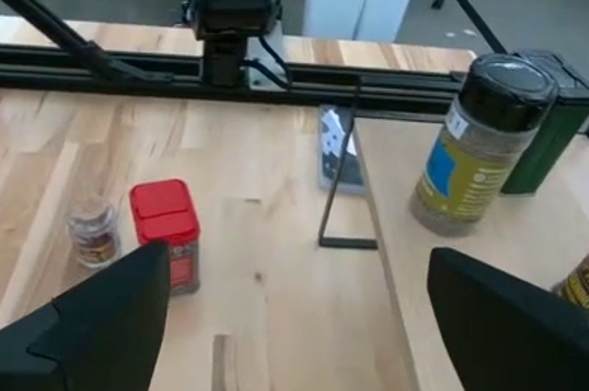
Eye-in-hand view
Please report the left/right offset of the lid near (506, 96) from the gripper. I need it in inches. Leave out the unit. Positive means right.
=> 4.4
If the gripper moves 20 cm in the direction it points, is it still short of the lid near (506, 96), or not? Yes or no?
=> No.
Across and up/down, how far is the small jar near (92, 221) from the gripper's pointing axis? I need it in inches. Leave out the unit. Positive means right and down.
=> (-5.8, 4.6)
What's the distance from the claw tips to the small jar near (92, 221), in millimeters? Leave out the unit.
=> 329
